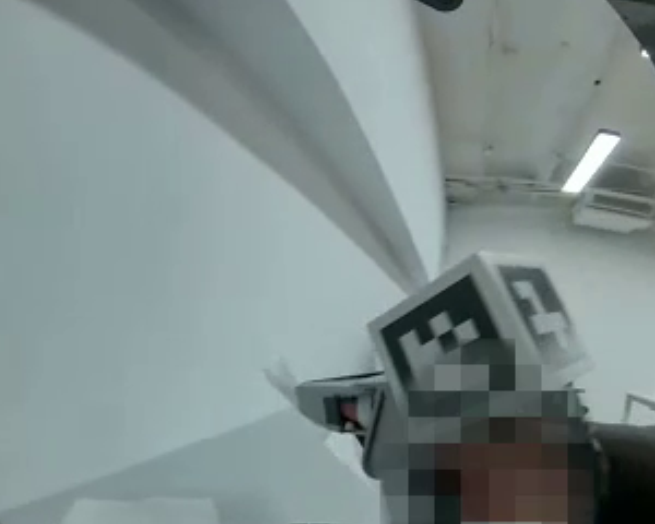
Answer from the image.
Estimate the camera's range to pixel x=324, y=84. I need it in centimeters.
71.2 centimeters
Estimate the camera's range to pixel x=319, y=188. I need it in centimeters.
103.7 centimeters
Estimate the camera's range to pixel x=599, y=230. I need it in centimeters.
406.0 centimeters
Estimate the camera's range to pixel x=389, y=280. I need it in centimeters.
202.7 centimeters
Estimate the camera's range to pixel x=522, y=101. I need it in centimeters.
289.8 centimeters
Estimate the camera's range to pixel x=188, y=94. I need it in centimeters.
54.1 centimeters
